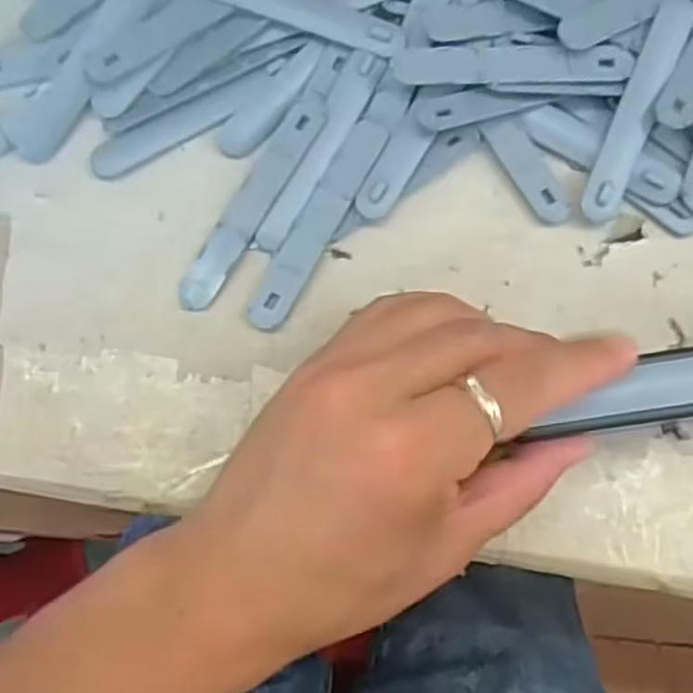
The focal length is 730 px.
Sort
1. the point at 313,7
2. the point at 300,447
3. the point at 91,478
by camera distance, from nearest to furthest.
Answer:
1. the point at 300,447
2. the point at 91,478
3. the point at 313,7

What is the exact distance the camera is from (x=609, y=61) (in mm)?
293

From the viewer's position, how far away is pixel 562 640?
1.492ft

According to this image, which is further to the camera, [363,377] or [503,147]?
[503,147]

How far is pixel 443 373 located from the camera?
0.715 ft

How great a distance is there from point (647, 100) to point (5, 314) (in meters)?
0.27

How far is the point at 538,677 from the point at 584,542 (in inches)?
7.93

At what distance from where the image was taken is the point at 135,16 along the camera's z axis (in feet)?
0.98

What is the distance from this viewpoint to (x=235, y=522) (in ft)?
0.71

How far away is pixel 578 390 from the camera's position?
223mm

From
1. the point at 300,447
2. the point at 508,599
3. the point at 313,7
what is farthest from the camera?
the point at 508,599

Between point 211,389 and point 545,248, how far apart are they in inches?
5.69

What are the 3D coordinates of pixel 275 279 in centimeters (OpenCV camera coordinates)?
(-2.8, -2.6, 28.7)

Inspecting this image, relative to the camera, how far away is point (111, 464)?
274mm

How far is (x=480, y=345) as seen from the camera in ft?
0.74

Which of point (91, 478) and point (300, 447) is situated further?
point (91, 478)

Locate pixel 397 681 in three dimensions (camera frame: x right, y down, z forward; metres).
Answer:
(0.031, 0.204, 0.448)

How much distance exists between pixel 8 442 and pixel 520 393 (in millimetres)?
190

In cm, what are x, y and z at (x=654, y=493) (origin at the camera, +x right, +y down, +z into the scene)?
(11.5, 5.5, 27.5)

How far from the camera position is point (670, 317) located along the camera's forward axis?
29.0 centimetres

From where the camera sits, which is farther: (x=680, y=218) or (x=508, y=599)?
(x=508, y=599)

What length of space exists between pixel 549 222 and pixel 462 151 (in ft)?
0.15

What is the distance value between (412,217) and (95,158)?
0.13 m
